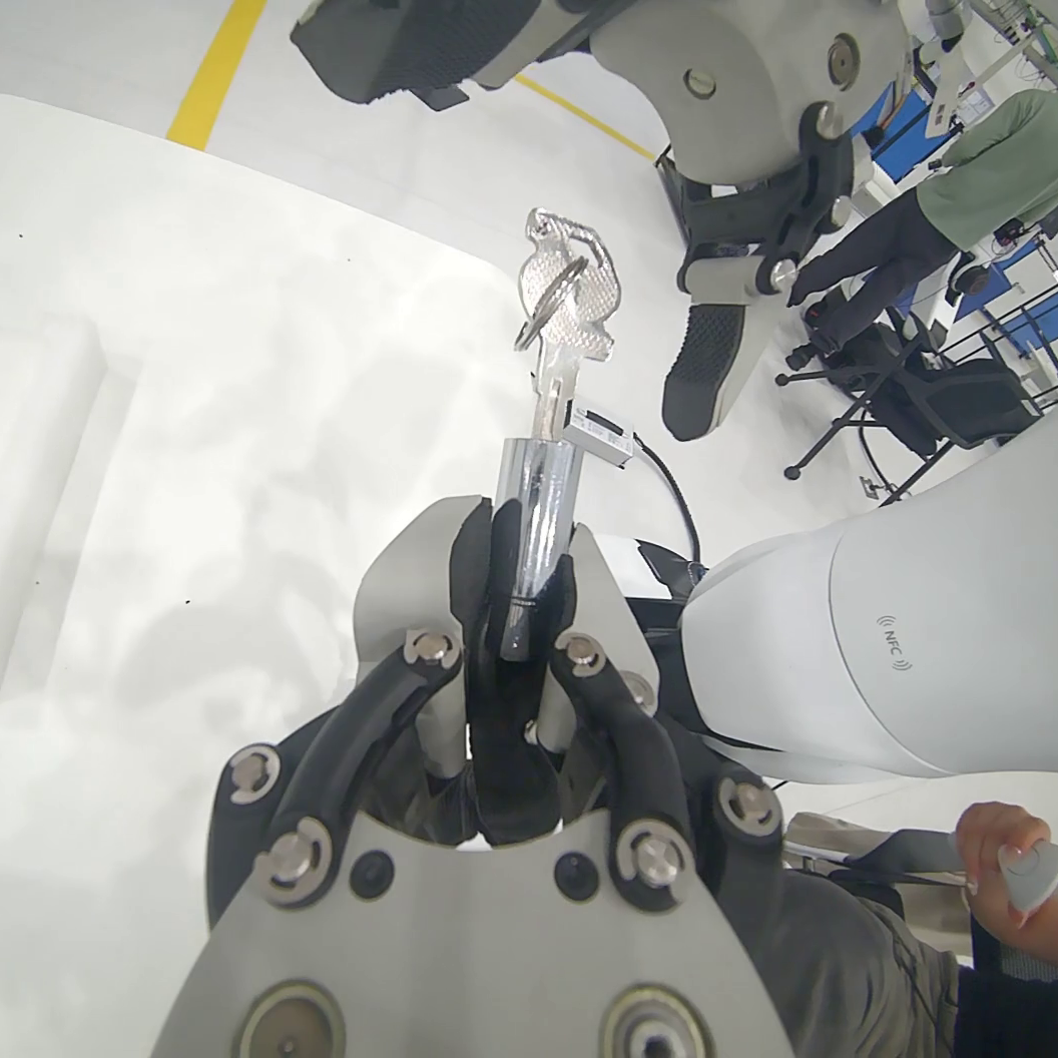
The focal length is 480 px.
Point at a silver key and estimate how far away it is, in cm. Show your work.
Pixel: (568, 285)
Edge pixels: (548, 438), (578, 224)
Span in pixels = √((578 - 548)² + (438 - 224)²) = 216 px
Actual span ≈ 4.8 cm
Depth = focal length × actual span / span in pixels = 480 × 4.8 / 216 = 10.7 cm
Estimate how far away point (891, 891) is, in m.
0.718
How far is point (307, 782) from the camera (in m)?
0.065
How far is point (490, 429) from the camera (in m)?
0.505
